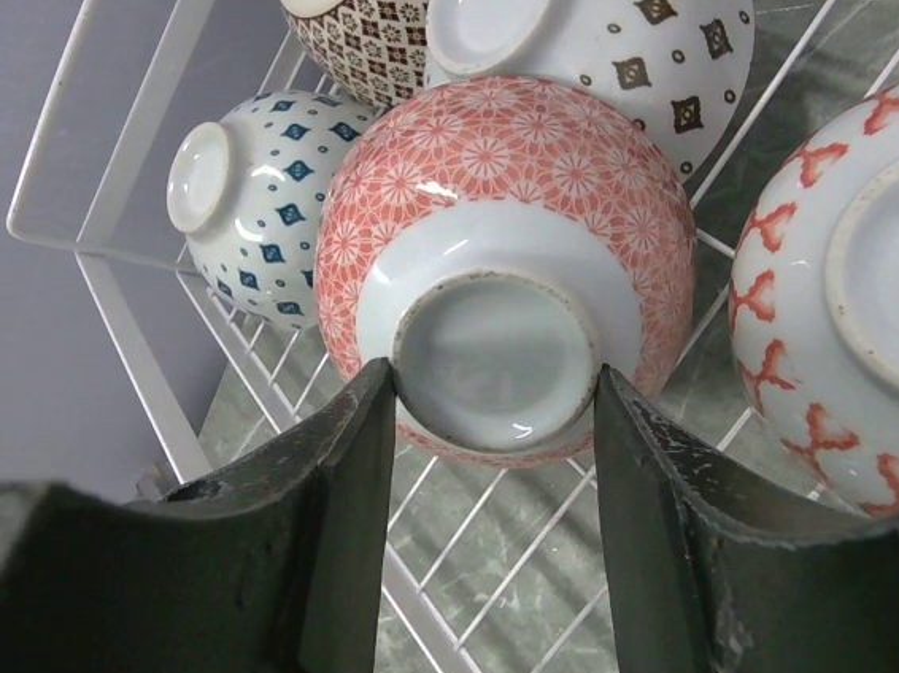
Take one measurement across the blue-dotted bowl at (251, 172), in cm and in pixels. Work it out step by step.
Physical span ≈ 9.6 cm
Edge pixels: (228, 301), (286, 91)
Span in pixels = √((286 - 228)² + (301 - 91)²) = 218 px
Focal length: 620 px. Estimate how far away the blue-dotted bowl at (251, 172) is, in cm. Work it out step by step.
Depth = focal length × physical span / span in pixels = 620 × 9.6 / 218 = 27.3 cm
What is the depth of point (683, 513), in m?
0.08
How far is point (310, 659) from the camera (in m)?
0.08
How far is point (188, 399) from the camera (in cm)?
44.4
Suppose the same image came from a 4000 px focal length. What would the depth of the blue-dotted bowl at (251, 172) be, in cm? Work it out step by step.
Depth = focal length × physical span / span in pixels = 4000 × 9.6 / 218 = 176.1 cm
